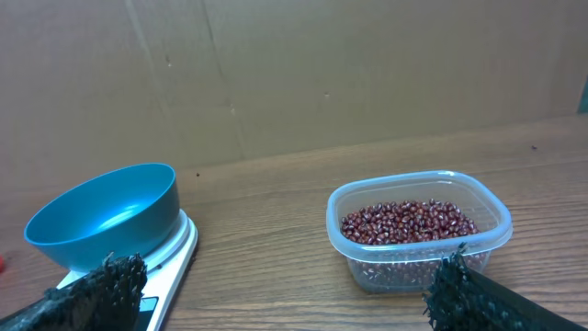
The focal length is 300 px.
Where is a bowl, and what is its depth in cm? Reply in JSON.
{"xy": [390, 268], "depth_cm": 25.5}
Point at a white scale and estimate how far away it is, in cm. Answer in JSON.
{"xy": [166, 260], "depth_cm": 35.4}
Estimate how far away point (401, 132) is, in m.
0.60
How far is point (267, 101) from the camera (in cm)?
59.1
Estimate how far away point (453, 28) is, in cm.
51.3
